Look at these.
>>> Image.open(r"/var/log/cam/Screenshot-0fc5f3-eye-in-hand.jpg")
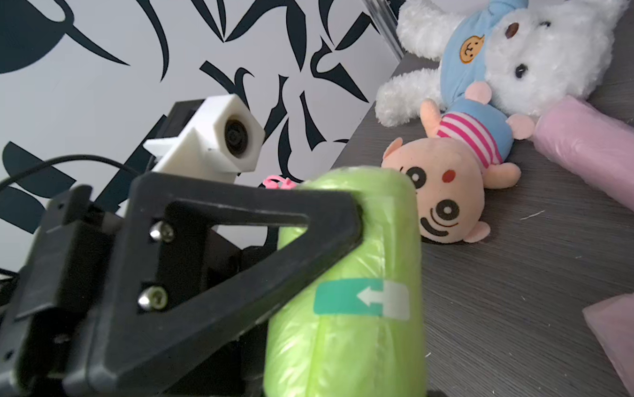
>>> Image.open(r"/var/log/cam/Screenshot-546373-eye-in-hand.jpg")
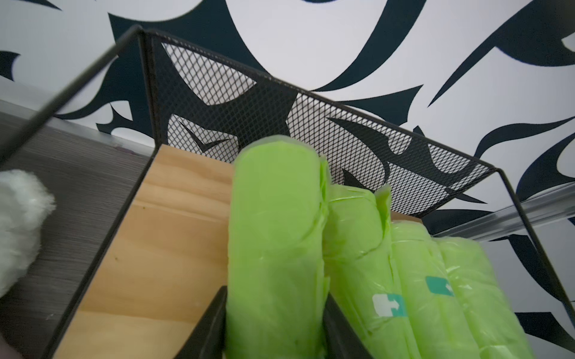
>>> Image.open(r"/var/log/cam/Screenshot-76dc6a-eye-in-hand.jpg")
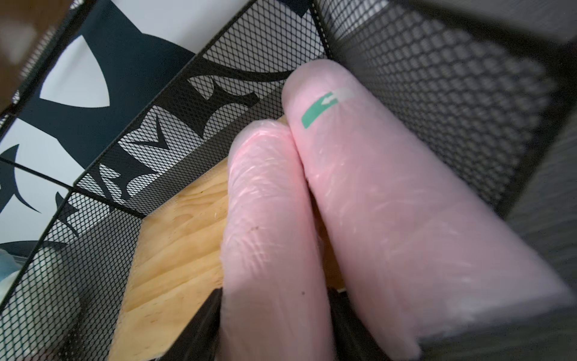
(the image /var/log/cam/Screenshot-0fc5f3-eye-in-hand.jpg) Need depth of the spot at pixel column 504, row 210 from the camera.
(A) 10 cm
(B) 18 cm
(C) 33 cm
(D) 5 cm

C

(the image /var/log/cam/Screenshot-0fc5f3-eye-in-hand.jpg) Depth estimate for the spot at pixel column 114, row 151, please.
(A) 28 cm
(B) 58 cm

B

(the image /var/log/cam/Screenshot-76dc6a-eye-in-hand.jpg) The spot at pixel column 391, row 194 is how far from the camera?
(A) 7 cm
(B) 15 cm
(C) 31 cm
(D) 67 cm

A

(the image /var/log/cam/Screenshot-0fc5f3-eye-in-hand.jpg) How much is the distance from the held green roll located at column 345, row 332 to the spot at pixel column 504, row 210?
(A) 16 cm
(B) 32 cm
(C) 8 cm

B

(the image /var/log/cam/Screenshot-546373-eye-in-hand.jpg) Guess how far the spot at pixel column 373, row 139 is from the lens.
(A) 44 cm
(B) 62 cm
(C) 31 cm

C

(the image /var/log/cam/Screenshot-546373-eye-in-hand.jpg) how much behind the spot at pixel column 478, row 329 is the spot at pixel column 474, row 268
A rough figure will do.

2 cm

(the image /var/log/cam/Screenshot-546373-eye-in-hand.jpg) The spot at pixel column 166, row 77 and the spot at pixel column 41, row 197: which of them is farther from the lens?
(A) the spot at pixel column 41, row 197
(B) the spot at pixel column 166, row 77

B

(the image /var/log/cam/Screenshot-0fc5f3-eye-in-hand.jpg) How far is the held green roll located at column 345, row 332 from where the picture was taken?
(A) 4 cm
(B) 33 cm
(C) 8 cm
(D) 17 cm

C

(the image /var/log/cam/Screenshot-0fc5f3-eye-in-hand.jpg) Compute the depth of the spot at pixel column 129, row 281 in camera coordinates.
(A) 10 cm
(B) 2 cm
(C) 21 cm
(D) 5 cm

A

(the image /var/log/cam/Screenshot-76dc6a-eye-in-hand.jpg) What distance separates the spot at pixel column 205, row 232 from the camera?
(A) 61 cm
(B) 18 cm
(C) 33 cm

B

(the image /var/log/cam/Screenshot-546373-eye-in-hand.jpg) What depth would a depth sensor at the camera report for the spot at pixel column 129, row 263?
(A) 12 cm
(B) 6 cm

A

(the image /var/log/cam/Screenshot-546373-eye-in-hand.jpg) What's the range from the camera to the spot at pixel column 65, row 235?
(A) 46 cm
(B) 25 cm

B

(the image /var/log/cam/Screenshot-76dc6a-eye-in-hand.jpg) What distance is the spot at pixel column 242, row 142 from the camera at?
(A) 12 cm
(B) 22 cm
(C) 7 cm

A

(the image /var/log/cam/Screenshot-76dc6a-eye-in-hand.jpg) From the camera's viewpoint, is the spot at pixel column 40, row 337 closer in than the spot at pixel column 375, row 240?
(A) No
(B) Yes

A

